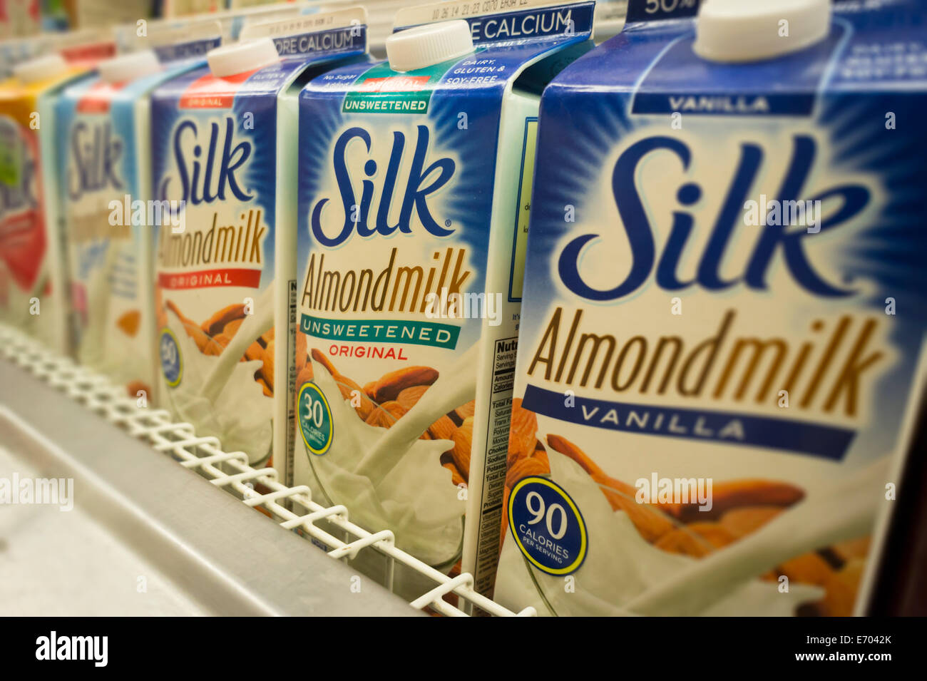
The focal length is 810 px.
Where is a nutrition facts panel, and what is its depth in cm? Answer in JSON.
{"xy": [496, 461], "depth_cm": 34.1}
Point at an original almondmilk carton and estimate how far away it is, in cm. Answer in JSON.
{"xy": [237, 226], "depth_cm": 41.8}
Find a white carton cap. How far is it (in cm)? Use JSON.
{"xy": [428, 45], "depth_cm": 35.3}
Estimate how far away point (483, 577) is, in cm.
34.6
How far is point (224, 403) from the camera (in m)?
0.442
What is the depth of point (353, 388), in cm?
37.5
